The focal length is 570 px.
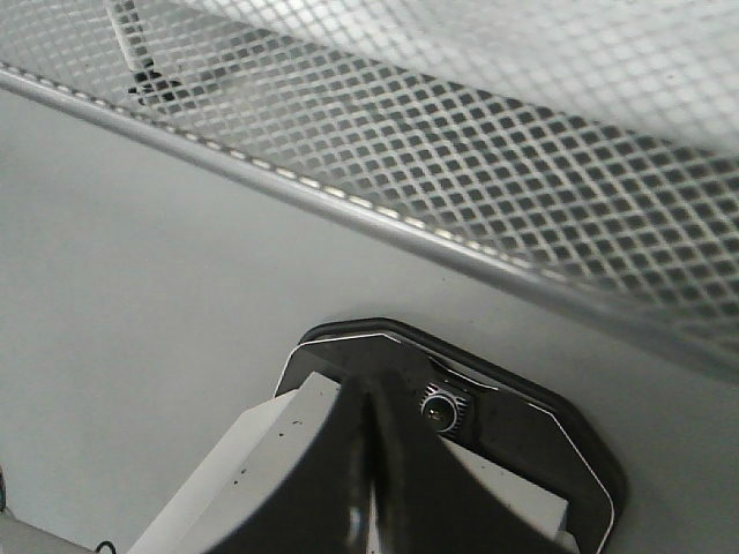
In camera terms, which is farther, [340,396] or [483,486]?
[340,396]

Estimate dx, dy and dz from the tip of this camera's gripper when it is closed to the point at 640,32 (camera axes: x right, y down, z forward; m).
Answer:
(0.085, -0.106, 0.067)

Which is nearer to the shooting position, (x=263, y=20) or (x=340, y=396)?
(x=340, y=396)

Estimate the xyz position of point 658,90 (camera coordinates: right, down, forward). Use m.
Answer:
(0.093, -0.055, 0.183)

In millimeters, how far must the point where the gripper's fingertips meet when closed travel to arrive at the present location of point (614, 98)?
136

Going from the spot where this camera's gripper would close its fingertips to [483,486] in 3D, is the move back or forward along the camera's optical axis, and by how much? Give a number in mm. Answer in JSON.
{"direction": "back", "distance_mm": 44}

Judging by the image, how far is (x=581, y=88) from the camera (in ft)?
0.623

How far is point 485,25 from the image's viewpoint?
199 mm

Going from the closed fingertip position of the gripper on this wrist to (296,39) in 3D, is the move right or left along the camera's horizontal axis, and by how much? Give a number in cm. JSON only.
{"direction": "left", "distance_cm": 3.3}

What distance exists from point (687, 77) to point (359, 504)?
173 mm

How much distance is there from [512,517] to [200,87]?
9.82 inches

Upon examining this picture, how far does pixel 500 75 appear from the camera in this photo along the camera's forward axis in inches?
7.80

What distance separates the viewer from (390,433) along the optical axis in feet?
0.291

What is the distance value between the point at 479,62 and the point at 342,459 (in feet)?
0.526

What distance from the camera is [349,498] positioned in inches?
2.83

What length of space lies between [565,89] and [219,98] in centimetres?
15.8

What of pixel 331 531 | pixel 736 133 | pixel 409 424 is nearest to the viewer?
pixel 331 531

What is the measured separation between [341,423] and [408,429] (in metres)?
0.011

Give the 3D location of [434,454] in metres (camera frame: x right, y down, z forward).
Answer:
(0.010, 0.027, 0.082)

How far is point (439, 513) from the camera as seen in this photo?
0.067 meters

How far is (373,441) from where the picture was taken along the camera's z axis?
9.0 centimetres

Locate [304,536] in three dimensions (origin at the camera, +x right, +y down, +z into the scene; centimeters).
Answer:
(-0.7, 3.0, 6.3)

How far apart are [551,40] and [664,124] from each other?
1.80 inches

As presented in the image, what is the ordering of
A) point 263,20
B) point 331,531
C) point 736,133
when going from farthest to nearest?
point 263,20
point 736,133
point 331,531

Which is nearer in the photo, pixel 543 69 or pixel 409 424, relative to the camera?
pixel 409 424

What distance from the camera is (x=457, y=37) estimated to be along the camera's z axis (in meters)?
0.203

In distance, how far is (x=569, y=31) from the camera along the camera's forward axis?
7.50 inches
